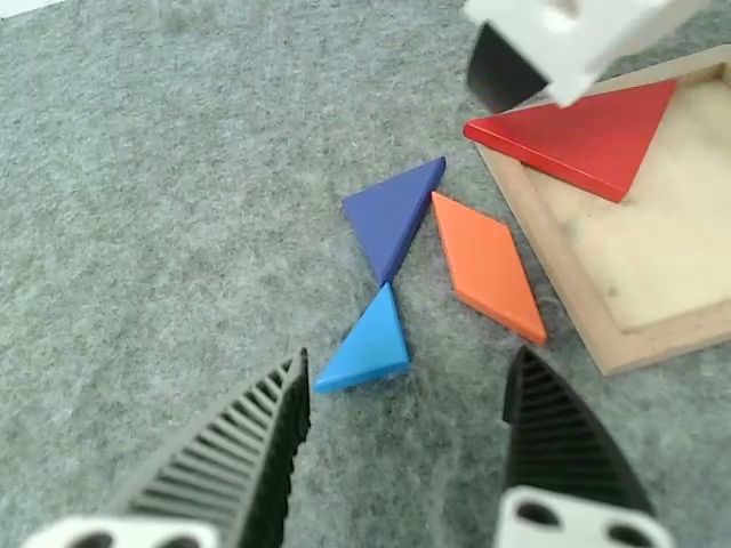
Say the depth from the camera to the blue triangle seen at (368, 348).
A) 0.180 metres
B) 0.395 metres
A

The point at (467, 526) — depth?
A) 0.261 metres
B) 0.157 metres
B

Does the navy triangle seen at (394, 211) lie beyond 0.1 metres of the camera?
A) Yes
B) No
A

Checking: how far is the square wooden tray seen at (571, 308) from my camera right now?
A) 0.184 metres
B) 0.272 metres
A

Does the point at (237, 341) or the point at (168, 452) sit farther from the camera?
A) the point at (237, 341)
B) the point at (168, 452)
A

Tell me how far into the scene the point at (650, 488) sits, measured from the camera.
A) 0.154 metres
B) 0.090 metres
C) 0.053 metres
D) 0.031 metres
A

